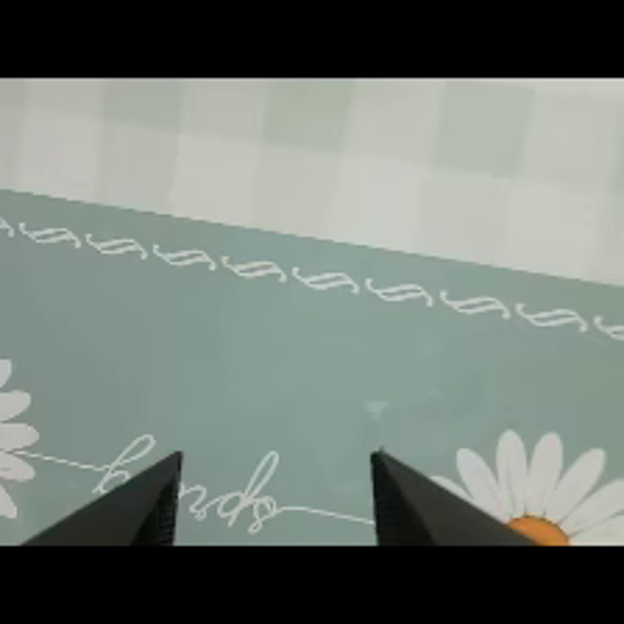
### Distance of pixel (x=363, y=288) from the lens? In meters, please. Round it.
0.30 meters

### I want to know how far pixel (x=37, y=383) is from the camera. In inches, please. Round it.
13 inches

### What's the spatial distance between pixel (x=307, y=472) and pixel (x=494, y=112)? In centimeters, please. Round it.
19 centimeters

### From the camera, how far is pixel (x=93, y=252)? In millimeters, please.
321 millimeters

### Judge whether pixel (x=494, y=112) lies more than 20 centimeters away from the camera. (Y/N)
Y

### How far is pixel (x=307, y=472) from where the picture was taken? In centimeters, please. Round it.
32 centimeters

